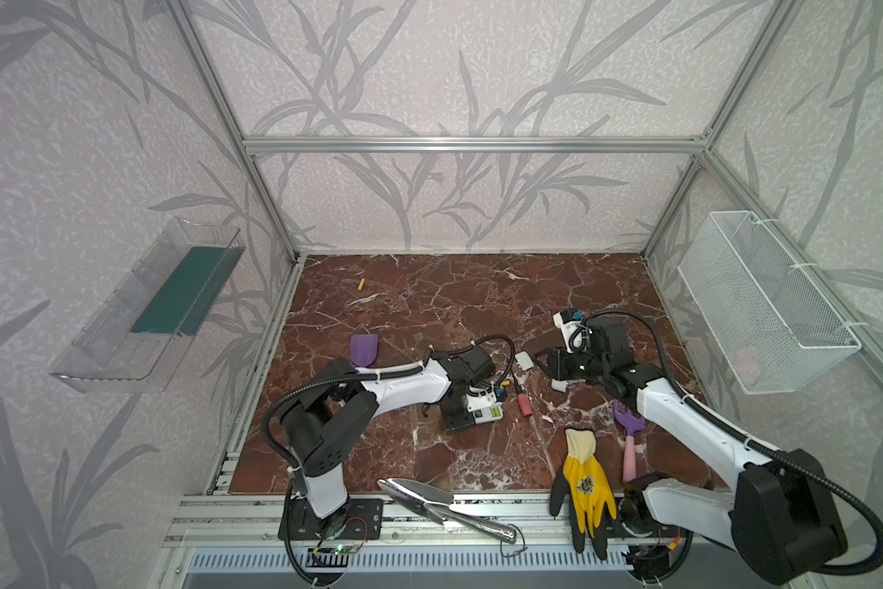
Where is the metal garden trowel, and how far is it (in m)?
(438, 505), 0.785 m
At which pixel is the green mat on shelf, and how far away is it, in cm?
(193, 289), 66.4 cm
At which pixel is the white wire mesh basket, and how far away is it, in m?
(771, 325), 0.651 m
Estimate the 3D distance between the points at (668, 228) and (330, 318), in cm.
107.1
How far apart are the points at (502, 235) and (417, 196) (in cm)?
31.1
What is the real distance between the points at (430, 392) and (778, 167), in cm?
86.2
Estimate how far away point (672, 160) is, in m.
1.037
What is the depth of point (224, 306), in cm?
93.9
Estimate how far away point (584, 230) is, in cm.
123.7
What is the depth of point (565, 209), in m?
1.173
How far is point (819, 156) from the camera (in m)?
0.701
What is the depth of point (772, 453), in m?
0.442
